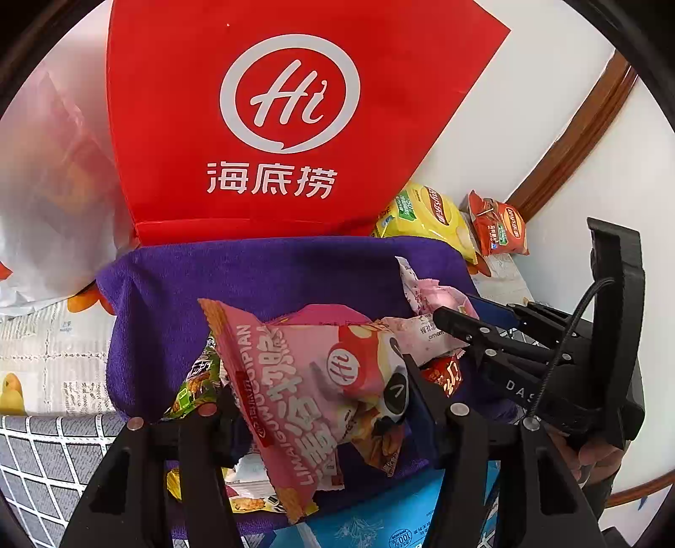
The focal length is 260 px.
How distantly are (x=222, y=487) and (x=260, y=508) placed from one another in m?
0.085

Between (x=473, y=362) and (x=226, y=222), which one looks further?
(x=473, y=362)

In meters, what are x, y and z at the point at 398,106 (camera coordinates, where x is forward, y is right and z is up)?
(0.136, 0.044, 0.123)

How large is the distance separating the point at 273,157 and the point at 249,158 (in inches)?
0.65

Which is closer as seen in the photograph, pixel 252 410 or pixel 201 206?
pixel 252 410

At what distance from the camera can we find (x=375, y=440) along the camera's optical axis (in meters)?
0.086

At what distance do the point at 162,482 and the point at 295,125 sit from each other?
18.7 centimetres

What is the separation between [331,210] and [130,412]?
0.211 metres

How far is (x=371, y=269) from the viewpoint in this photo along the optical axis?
0.848 feet

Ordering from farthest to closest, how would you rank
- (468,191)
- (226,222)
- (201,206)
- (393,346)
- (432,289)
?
(468,191) > (432,289) > (226,222) > (201,206) > (393,346)

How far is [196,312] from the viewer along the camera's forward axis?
185 mm

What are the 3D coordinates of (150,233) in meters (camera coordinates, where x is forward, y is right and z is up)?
(0.171, -0.149, 0.048)

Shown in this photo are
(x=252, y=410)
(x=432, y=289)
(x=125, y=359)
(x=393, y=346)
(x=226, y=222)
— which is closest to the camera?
(x=252, y=410)

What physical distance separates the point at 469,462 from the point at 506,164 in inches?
21.25

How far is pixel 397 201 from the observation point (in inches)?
11.12

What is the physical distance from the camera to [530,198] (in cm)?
44.4

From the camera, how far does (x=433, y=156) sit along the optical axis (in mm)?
327

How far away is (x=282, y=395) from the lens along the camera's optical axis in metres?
0.070

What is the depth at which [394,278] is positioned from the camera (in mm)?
263

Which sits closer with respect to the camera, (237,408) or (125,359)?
(237,408)

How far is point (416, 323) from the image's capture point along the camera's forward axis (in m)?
0.211

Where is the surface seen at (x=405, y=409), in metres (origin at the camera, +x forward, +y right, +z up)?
(0.086, 0.027, -0.043)

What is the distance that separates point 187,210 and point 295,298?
0.382ft
